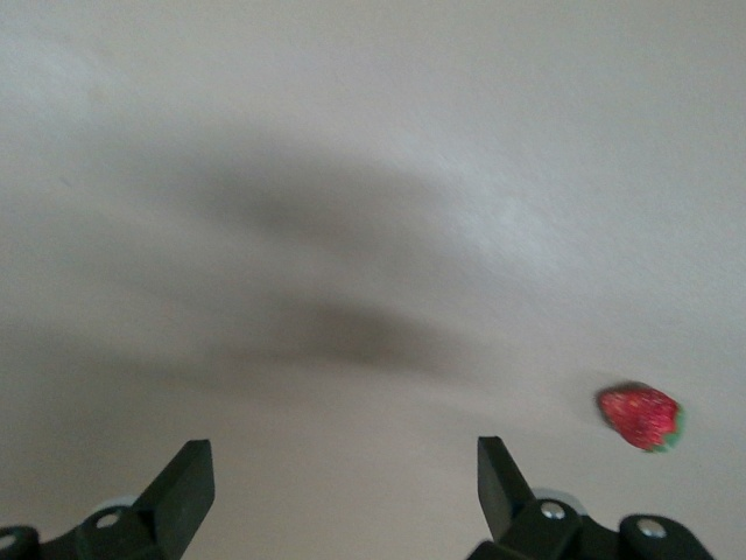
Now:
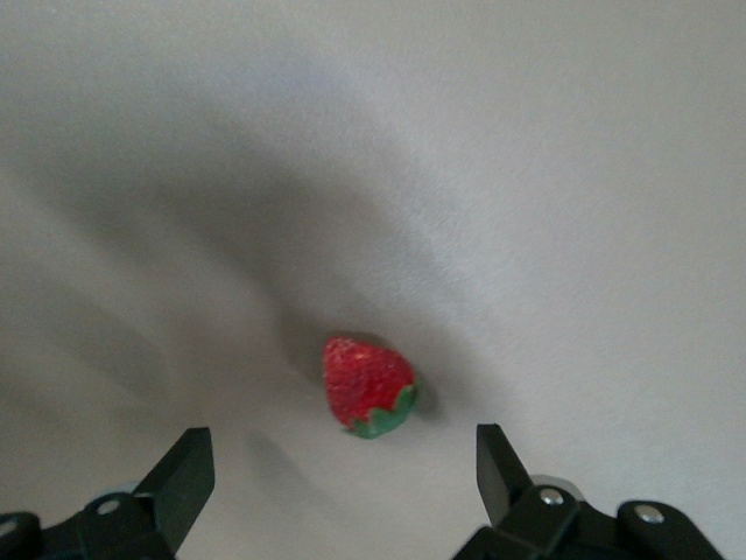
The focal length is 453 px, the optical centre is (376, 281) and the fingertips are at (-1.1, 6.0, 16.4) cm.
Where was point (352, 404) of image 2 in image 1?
[644, 435]
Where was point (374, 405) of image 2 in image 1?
[662, 432]
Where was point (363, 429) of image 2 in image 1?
[660, 449]
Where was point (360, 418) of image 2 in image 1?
[654, 442]
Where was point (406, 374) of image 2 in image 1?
[672, 405]
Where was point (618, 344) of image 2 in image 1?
out of view
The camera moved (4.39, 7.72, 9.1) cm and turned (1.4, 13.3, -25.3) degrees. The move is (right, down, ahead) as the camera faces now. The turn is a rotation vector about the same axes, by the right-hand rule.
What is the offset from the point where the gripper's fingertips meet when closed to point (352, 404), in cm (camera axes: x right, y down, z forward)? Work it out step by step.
Same point in image 1: (644, 435)
Lens distortion: small
Corrected for the turn = (644, 435) rotated by (-1.4, -13.3, 25.3) degrees = (439, 505)
Parallax in y = 505 - 404 = 101 px
Pixels from centre = 505 - 281 = 224 px
Depth = (focal length × move down - pixels from centre × move ahead) / parallax = (453 × 7.72 - 224 × 9.1) / 101 = (3497.16 - 2038.4) / 101 = 1458.76 / 101 = 14.4 cm
Right of the camera = (x - centre x) × depth / focal length = (352 - 376) × 14.4 / 453 = -0.8 cm
Down from the camera = (y - centre y) × depth / focal length = (404 - 281) × 14.4 / 453 = 3.9 cm
Offset = (right, down, depth) - fingertips = (-0.8, 3.9, 14.4) - (-1.1, 6.0, 16.4) = (0.3, -2.1, -2.0) cm
Between the fingers? no
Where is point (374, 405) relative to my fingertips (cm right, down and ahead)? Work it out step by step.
Same point in image 1: (662, 432)
Lens distortion: small
Corrected for the turn = (662, 432) rotated by (-1.4, -13.3, 25.3) degrees = (454, 508)
Parallax in y = 508 - 405 = 103 px
Pixels from centre = 508 - 281 = 227 px
Depth = (focal length × move down - pixels from centre × move ahead) / parallax = (453 × 7.72 - 227 × 9.1) / 103 = (3497.16 - 2065.7) / 103 = 1431.46 / 103 = 13.9 cm
Right of the camera = (x - centre x) × depth / focal length = (374 - 376) × 13.9 / 453 = -0.1 cm
Down from the camera = (y - centre y) × depth / focal length = (405 - 281) × 13.9 / 453 = 3.8 cm
Offset = (right, down, depth) - fingertips = (-0.1, 3.8, 13.9) - (-1.1, 6.0, 16.4) = (1.0, -2.2, -2.5) cm
Between the fingers? no
